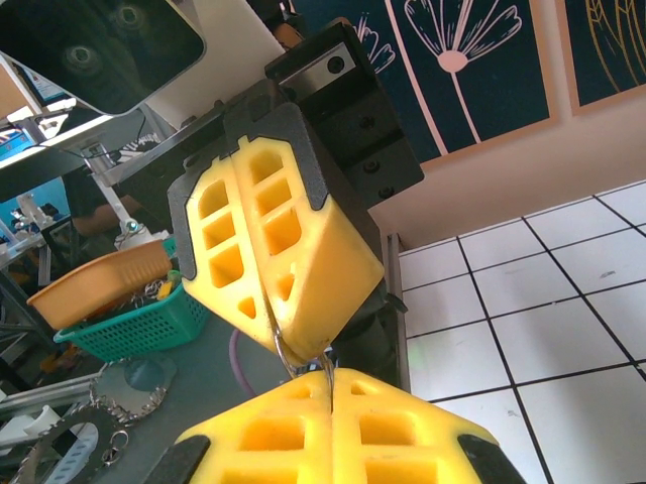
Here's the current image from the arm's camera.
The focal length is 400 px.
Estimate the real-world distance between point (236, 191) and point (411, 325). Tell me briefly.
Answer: Estimated: 42.6 cm.
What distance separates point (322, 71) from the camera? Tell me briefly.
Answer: Close to 13.9 cm.
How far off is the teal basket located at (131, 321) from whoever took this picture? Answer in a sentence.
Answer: I'd say 65.3 cm.
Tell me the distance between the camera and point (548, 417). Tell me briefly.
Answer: Close to 33.3 cm.
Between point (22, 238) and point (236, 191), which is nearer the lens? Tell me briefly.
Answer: point (236, 191)
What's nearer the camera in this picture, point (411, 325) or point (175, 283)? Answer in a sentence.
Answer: Point (411, 325) sits closer.
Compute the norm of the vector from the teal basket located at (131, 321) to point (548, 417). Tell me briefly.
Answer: Around 59.9 cm.
